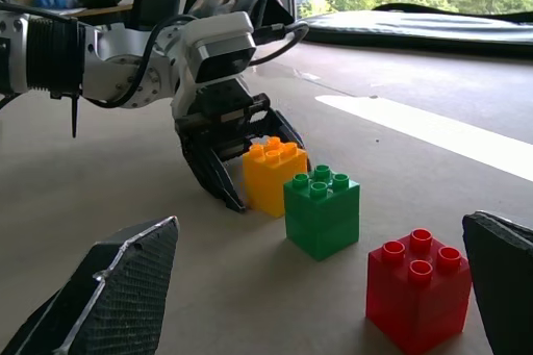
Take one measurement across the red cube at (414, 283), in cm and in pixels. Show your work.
Actual span ~ 4.7 cm
Opposite edges: (390, 242), (445, 338)
Span in pixels = sqrt((445 - 390)**2 + (338 - 242)**2) = 111 px
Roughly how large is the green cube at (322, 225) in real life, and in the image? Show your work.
Actual span ~ 5.4 cm
Opposite edges: (322, 166), (322, 259)
Span in pixels = 259 - 166 = 93 px
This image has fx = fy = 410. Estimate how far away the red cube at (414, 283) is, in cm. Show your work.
Depth = focal length * actual span / span in pixels = 410 * 4.7 / 111 = 17.4 cm
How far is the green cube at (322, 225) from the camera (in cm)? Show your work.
Depth = focal length * actual span / span in pixels = 410 * 5.4 / 93 = 23.8 cm
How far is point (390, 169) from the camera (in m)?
0.314
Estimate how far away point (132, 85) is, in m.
0.353
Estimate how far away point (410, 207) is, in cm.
26.6
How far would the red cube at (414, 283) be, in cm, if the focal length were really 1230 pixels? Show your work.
Depth = focal length * actual span / span in pixels = 1230 * 4.7 / 111 = 52.1 cm
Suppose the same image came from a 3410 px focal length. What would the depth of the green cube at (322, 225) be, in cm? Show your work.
Depth = focal length * actual span / span in pixels = 3410 * 5.4 / 93 = 198.0 cm
